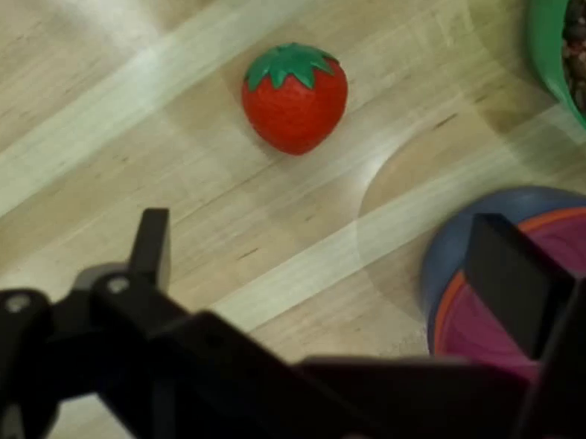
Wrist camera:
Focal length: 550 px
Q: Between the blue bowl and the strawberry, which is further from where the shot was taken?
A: the blue bowl
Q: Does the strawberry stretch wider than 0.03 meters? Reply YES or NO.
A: YES
